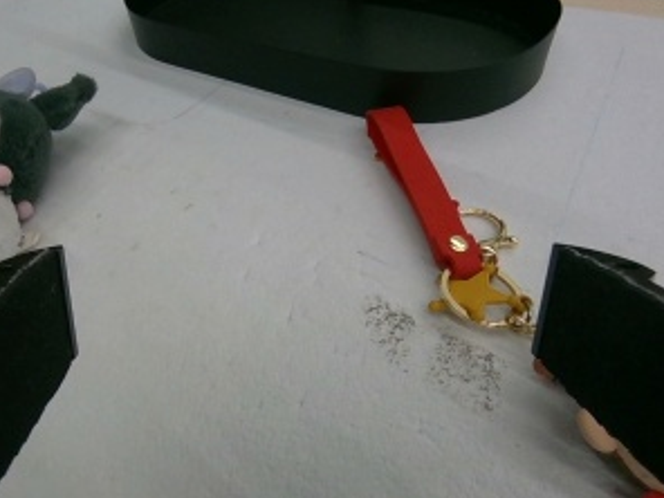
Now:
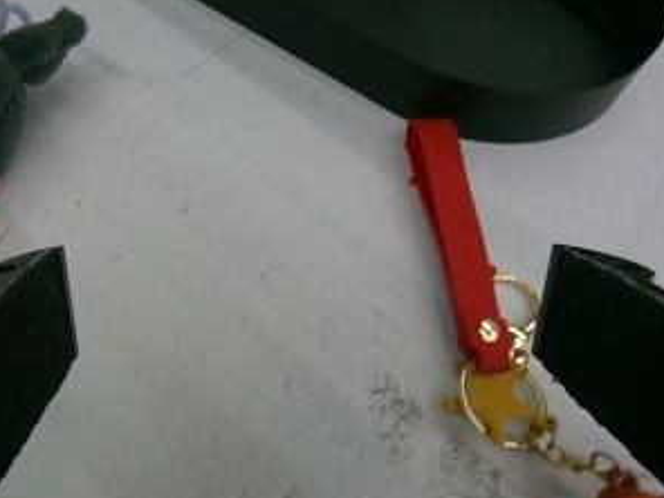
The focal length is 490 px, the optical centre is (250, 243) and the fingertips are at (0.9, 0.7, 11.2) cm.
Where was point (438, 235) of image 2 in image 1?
[403, 187]
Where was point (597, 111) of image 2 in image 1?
[527, 84]
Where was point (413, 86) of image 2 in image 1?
[365, 87]
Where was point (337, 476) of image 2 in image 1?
[345, 379]
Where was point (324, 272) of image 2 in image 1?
[311, 231]
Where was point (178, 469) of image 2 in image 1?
[201, 393]
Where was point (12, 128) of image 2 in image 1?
[42, 159]
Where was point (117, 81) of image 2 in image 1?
[124, 130]
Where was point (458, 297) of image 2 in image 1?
[427, 224]
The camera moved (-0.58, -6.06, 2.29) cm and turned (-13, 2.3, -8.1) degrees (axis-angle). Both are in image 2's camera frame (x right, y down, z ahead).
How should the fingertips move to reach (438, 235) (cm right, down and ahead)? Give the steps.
Same point in image 1: (403, 187)
Lens distortion: small
With the camera's turn undone = (403, 187) rotated by (13, -2.3, 8.1) degrees = (403, 93)
Shift in y = 93 - 235 = -142 px
Pixels from centre = 93 - 243 = -150 px
Depth = (focal length · move down - pixels from centre · move ahead) / shift = (490 · (-6.06) - (-150) · 2.29) / (-142) = (-2969.4 - (-343.5)) / (-142) = -2625.9 / (-142) = 18.5 cm
Right of the camera = (x - centre x) · depth / focal length = (438 - 250) · 18.5 / 490 = 7.1 cm
Down from the camera = (y - centre y) · depth / focal length = (235 - 243) · 18.5 / 490 = -0.3 cm
From the fingertips = (right, down, depth) - fingertips = (7.1, -0.3, 18.5) - (0.9, 0.7, 11.2) = (6.2, -1.0, 7.3) cm
If I closed now, would that point be between the fingertips? no
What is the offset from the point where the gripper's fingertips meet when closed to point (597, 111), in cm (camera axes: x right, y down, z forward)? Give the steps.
Same point in image 1: (527, 84)
Lens distortion: small
With the camera's turn undone = (527, 84) rotated by (13, -2.3, 8.1) degrees = (556, 0)
Shift in y = 0 - 111 = -111 px
Pixels from centre = 0 - 243 = -243 px
Depth = (focal length · move down - pixels from centre · move ahead) / shift = (490 · (-6.06) - (-243) · 2.29) / (-111) = (-2969.4 - (-556.47)) / (-111) = -2412.93 / (-111) = 21.7 cm
Right of the camera ≈ 15.6 cm
Down from the camera ≈ -6.0 cm
From the fingertips = (right, down, depth) - fingertips = (15.6, -6.0, 21.7) - (0.9, 0.7, 11.2) = (14.7, -6.7, 10.5) cm
If I closed now, would that point be between the fingertips? no
